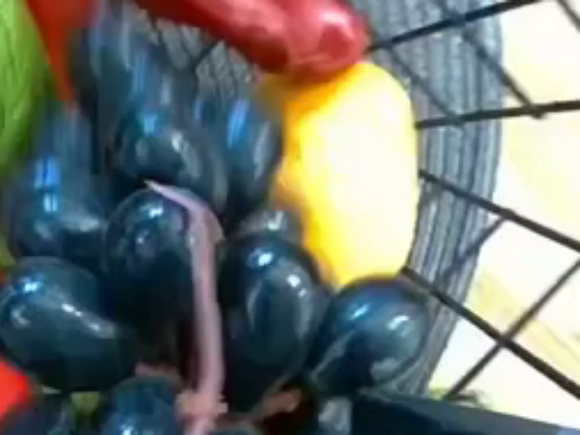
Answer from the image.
depth at pixel column 439, row 275	26cm
pixel column 345, row 214 distance from pixel column 83, row 8	7cm
farther item, pixel column 477, row 85 vs pixel column 83, row 8	pixel column 477, row 85
measured distance pixel column 182, row 362 to pixel column 439, row 275	18cm
pixel column 345, row 214 distance from lens	18cm
pixel column 383, row 399 camera range	10cm
